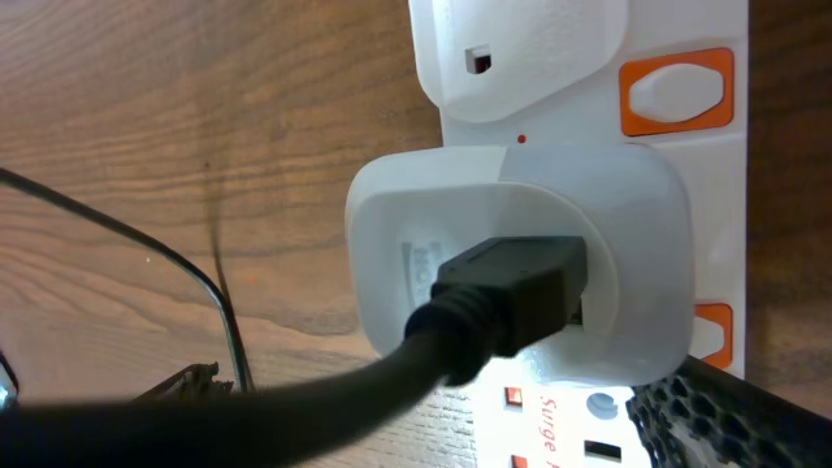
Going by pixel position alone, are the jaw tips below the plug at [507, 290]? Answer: Yes.
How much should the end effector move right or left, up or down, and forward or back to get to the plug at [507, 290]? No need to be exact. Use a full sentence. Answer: The gripper-frame move from the fingertips to the plug at [507, 290] is 0.01 m to the right, 0.05 m up and 0.04 m back.
